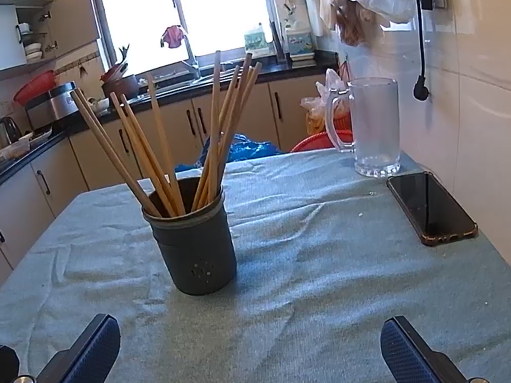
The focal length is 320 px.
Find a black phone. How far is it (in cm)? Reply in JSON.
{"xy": [431, 208], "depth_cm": 36.2}
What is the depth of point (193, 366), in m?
0.252
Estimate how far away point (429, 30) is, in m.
0.487
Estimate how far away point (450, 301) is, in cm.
24.9
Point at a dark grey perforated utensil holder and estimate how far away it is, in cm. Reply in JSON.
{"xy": [197, 248], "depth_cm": 29.5}
